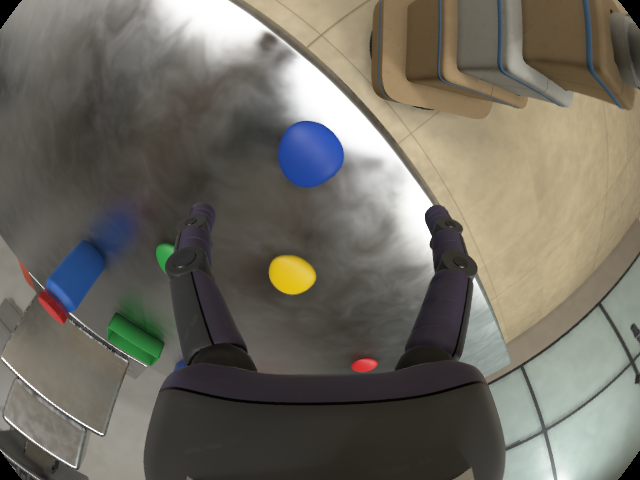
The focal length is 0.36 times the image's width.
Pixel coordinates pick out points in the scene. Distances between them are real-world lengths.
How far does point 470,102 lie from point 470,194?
1.962 ft

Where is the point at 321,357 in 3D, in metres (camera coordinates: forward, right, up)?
(0.411, 0.003, -0.229)

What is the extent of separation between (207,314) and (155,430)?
0.039 m

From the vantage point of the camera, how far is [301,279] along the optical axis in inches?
10.13

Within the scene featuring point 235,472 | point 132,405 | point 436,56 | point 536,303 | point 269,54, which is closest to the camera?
point 235,472

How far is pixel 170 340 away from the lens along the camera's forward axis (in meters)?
0.402

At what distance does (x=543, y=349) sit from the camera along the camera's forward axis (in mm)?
1931

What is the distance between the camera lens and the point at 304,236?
0.241 m

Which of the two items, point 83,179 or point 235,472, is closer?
point 235,472

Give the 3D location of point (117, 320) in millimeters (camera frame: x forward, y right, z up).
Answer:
(345, -442, -176)

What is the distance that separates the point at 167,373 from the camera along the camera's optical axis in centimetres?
56.6

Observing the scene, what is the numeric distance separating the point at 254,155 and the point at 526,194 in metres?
1.714

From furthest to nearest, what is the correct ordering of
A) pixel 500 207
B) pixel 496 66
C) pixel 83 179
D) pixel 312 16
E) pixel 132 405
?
pixel 132 405 → pixel 500 207 → pixel 312 16 → pixel 496 66 → pixel 83 179

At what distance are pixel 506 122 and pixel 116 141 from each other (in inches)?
59.02

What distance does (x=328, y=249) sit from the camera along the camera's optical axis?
0.251 meters

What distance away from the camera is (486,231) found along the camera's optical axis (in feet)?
4.151

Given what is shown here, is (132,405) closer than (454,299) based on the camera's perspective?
No

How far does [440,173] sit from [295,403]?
4.110 feet

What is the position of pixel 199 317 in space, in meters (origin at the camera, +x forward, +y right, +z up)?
(0.061, -0.037, -0.024)

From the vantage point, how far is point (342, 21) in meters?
0.643

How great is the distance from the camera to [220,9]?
4.20 inches

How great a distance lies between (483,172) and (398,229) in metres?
1.206

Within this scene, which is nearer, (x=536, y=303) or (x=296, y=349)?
(x=296, y=349)
